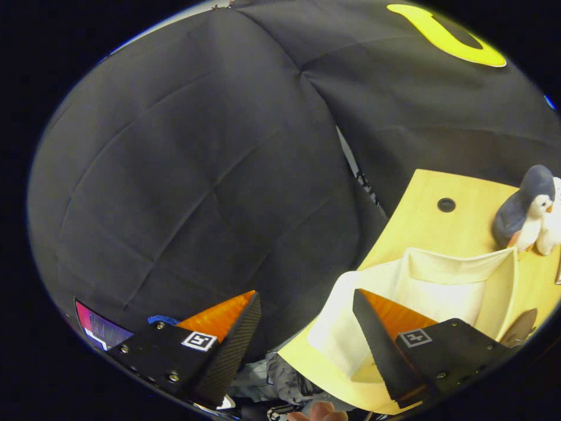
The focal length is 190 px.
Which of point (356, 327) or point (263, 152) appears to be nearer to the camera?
point (356, 327)

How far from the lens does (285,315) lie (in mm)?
845

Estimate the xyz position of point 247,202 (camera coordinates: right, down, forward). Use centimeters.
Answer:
(-10.6, -3.1, 60.7)

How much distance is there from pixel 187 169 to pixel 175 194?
0.084m

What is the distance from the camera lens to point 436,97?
0.299 meters

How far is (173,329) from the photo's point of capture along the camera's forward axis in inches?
2.74

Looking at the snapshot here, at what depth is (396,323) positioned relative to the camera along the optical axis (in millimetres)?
73

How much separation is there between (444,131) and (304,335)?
76.5cm

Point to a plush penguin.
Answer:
(532, 216)

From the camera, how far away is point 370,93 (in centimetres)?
46.4

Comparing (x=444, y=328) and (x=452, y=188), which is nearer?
(x=444, y=328)

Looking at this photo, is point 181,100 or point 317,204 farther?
point 317,204

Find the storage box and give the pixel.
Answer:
[441, 280]

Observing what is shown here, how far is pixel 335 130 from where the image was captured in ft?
2.218

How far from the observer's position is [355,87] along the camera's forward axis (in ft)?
1.572

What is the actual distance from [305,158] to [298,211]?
229 millimetres

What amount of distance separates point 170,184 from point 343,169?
65.1cm

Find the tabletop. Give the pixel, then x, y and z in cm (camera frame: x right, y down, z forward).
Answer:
[429, 225], at (37.5, 4.0, 37.8)

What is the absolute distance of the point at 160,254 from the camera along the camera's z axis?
49.4 cm

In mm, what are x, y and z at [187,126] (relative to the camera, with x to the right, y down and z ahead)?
(-264, -264, 439)
